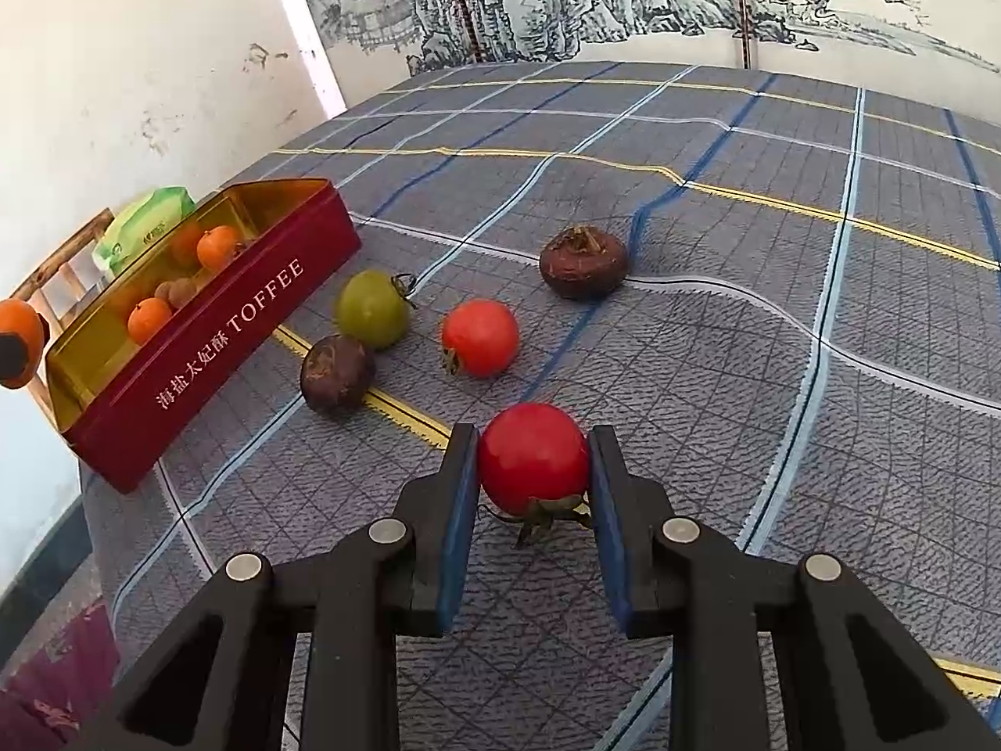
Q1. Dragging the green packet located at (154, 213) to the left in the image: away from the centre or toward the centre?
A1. away from the centre

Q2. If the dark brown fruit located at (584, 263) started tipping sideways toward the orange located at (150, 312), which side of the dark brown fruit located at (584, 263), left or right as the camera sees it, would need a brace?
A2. left

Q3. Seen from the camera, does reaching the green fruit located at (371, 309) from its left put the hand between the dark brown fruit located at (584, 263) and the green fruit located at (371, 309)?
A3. no

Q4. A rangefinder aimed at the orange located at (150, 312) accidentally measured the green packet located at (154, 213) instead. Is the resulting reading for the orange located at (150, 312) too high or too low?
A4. too high

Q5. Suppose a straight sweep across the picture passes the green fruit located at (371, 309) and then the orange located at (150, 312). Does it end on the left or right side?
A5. left

